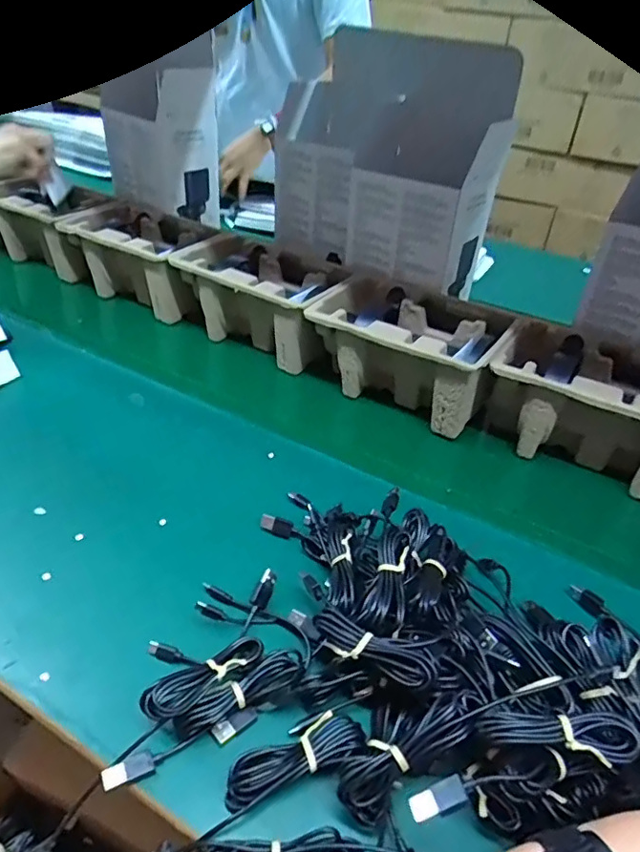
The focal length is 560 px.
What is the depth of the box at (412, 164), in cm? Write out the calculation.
Endpoints: (423, 35), (356, 270)
Physical size ≈ 33.6 cm
Size in pixels = √((423 - 356)² + (270 - 35)²) = 244 px
Distance = focal length · physical size / size in pixels = 560 · 33.6 / 244 = 77.1 cm
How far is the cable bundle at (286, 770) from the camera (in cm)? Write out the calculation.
Endpoints: (206, 831), (364, 746)
Physical size ≈ 11.4 cm
Size in pixels = √((364 - 206)² + (831 - 746)²) = 179 px
Distance = focal length · physical size / size in pixels = 560 · 11.4 / 179 = 35.7 cm
